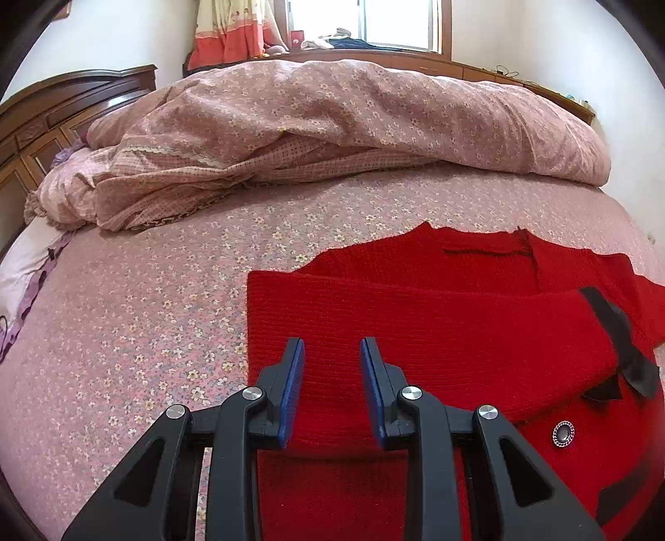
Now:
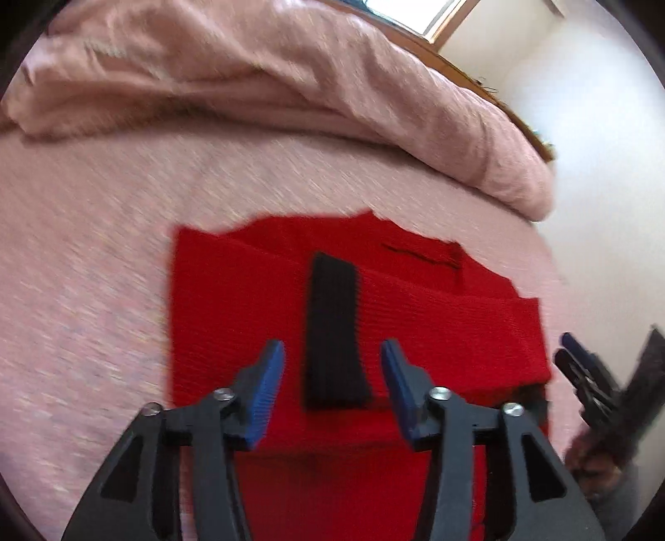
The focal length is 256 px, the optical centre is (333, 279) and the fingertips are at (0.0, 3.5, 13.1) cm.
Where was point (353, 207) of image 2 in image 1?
[410, 225]
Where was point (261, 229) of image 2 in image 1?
[324, 263]
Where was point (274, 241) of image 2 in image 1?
[337, 270]
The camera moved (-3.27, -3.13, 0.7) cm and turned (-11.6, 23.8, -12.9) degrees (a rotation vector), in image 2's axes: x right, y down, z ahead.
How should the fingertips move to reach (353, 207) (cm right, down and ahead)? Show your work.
Match in image 1: (410, 225)
Lens distortion: too large to triangulate
Depth by eye: about 27.7 cm
Right of the camera: about 2.2 cm
Down from the camera: about -8.1 cm
Offset = (right, down, depth) - fingertips = (2.2, -8.1, 27.7) - (0.0, 3.5, 13.1) = (2.2, -11.6, 14.6) cm
Is that point where the fingertips would close? no
